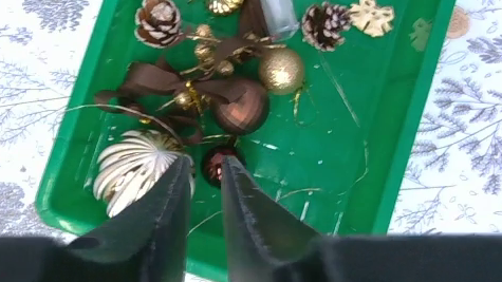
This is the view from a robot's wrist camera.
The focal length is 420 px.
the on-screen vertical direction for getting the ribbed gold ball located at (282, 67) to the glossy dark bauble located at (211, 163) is down
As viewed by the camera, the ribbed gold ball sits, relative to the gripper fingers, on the right.
